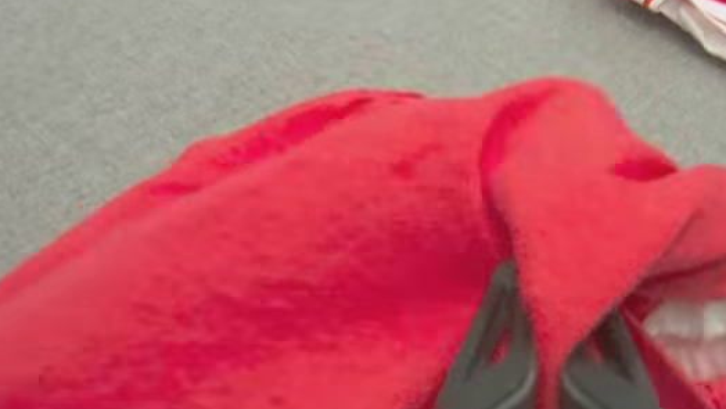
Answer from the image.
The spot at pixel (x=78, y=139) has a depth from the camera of 255 mm.
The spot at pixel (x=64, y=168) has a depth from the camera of 245 mm.
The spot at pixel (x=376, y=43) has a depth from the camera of 309 mm.
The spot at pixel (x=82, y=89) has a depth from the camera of 275 mm.
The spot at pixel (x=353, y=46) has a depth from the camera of 306 mm.
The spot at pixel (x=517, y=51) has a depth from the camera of 314 mm.
